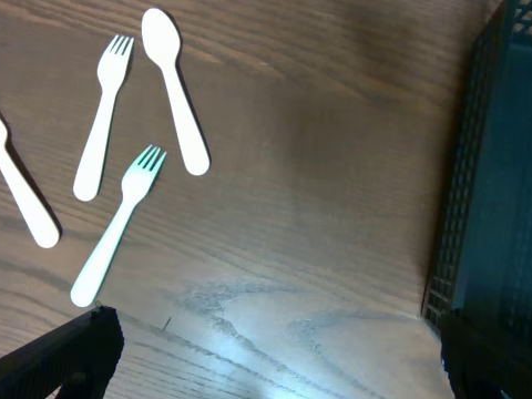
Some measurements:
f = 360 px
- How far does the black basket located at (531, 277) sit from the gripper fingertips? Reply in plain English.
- The gap from the gripper tips to the black basket is around 305 mm.
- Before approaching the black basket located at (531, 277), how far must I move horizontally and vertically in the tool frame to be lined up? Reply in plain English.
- In the end effector's frame, pointing the fingers straight at the black basket located at (531, 277) calls for a shift of 219 mm right and 121 mm down.
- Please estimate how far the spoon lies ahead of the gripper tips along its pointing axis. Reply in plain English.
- Along the tool axis, the spoon sits beyond the tool tip by 298 mm.
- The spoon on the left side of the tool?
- Yes
